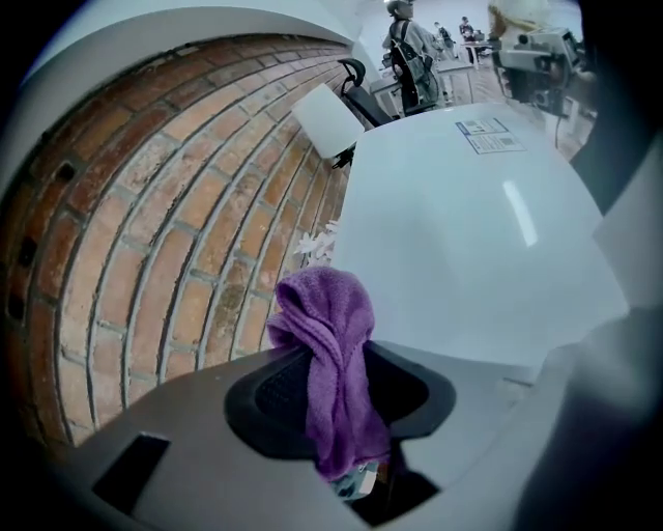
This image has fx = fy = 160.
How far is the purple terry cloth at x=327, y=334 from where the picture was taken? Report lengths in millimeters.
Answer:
The camera is 87 millimeters from the purple terry cloth at x=327, y=334.
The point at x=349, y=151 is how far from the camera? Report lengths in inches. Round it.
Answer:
Roughly 18 inches.
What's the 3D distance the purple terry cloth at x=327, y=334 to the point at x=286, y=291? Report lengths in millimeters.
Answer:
approx 36 millimeters
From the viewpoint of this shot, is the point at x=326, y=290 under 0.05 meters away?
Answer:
no
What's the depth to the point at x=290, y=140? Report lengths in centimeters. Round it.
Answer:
37 centimeters from the camera.
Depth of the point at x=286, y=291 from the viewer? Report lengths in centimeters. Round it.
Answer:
It's about 9 centimeters away.
